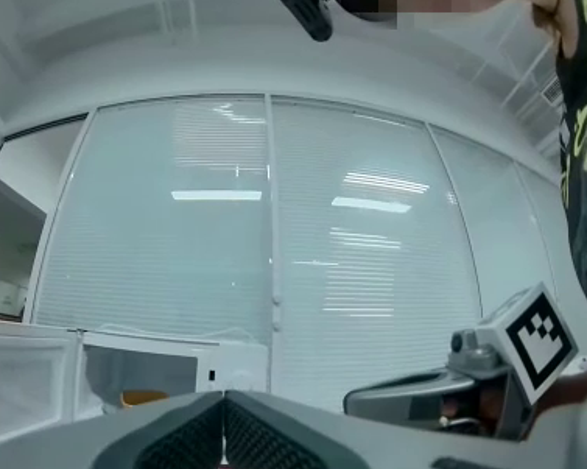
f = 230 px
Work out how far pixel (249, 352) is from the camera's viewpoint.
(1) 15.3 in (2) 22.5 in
(1) 15.3 in
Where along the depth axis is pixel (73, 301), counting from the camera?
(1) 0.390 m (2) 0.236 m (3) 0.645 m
(3) 0.645 m
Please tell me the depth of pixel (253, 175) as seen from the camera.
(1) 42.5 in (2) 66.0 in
(1) 42.5 in
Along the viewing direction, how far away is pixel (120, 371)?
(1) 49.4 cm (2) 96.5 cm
(1) 49.4 cm
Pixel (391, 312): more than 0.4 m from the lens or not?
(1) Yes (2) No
(1) Yes
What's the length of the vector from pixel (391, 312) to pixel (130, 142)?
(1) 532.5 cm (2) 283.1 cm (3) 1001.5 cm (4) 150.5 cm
(4) 150.5 cm
